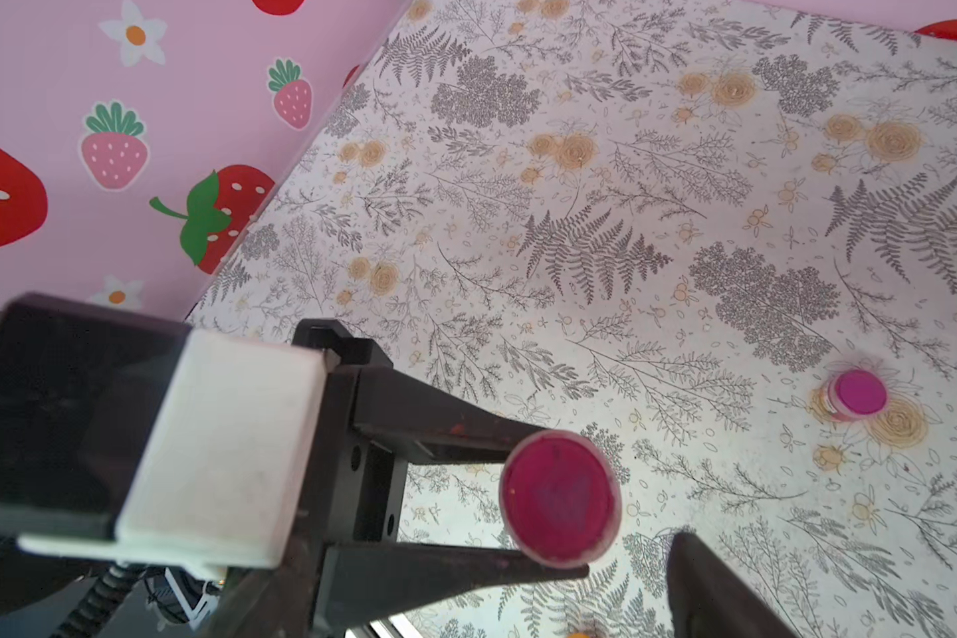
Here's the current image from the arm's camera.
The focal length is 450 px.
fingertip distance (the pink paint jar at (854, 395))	36 centimetres
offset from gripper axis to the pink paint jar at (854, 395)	right 27 centimetres, then down 11 centimetres
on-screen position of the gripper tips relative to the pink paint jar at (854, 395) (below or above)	below
